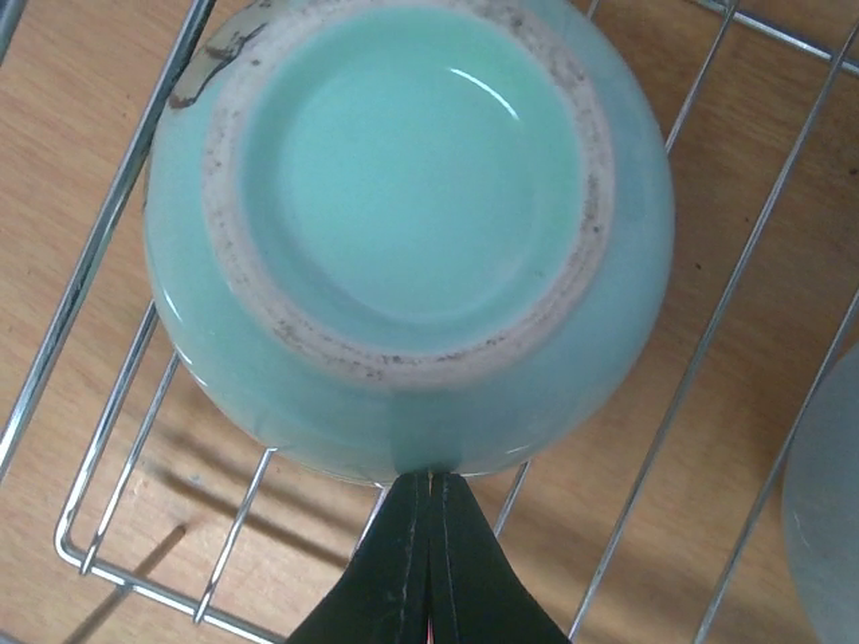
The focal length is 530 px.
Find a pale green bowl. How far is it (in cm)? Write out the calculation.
Pixel: (410, 204)
Opposite edges: (146, 241), (671, 241)
Span in pixels = 671 - 146 = 525 px
Physical span ≈ 8.9 cm
Depth = focal length * physical span / span in pixels = 530 * 8.9 / 525 = 9.0 cm
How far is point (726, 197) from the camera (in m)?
0.157
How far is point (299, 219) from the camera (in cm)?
8.3
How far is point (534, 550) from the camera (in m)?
0.157
